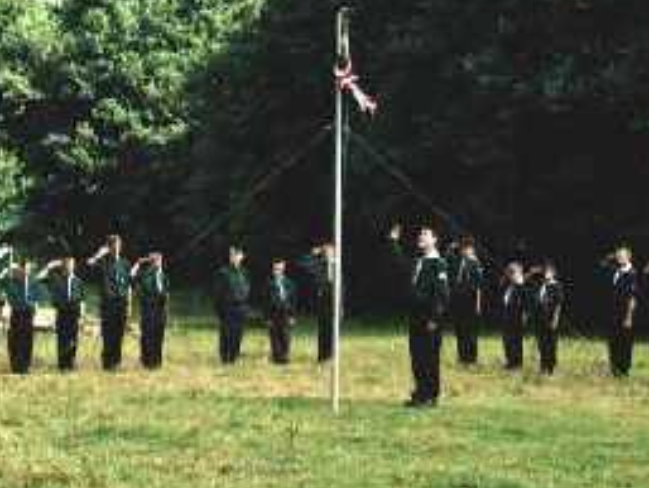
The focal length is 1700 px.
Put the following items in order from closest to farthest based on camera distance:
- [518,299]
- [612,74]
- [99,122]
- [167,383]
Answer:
[167,383]
[518,299]
[612,74]
[99,122]

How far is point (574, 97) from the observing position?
40.1 metres

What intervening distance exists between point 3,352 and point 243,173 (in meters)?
21.5

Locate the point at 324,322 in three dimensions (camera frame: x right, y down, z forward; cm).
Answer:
(0, 146, 3155)

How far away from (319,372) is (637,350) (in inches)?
386

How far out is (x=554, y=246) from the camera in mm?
43921

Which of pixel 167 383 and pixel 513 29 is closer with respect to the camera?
pixel 167 383

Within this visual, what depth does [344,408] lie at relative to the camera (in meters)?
20.8

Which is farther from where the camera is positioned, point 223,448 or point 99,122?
point 99,122

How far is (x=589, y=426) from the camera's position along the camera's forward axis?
19554mm

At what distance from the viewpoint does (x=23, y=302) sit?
2775 cm

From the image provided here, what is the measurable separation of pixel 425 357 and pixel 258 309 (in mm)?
28471

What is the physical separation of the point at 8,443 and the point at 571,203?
2796cm

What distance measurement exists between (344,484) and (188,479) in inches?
54.4

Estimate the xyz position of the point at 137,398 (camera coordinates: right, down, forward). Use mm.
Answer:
(-2460, 2028, 22232)

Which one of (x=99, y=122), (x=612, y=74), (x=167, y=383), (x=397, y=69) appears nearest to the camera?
(x=167, y=383)

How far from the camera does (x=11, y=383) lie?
24.8 metres

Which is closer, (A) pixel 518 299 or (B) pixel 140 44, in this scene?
(A) pixel 518 299

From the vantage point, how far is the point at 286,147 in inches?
2080

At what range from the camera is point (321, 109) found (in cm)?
5284

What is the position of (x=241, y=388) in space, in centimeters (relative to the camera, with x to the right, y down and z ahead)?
(-119, 205, 2412)

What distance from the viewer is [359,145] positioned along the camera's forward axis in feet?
157

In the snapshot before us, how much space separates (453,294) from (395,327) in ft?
66.7
